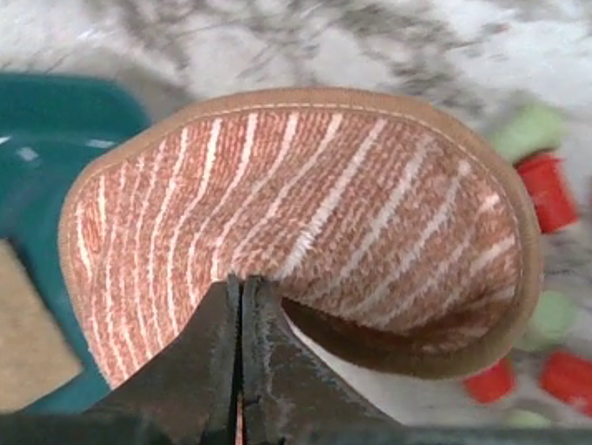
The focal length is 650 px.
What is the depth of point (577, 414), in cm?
36.6
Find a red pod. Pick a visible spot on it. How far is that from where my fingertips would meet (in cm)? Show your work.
Where the fingertips would meet: pixel (225, 298), depth: about 14.9 cm
Red pod: pixel (539, 173), depth: about 37.7 cm
Forward = object depth - fingertip depth = 37.7 - 14.9 = 22.8 cm
Right of the fingertips: about 17.4 cm
Down from the fingertips: about -4.5 cm
Straight-line distance = sqrt(forward^2 + right^2 + down^2) = sqrt(22.8^2 + 17.4^2 + (-4.5)^2) = 29.0 cm
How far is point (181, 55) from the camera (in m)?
0.461
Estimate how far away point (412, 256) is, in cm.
14.1
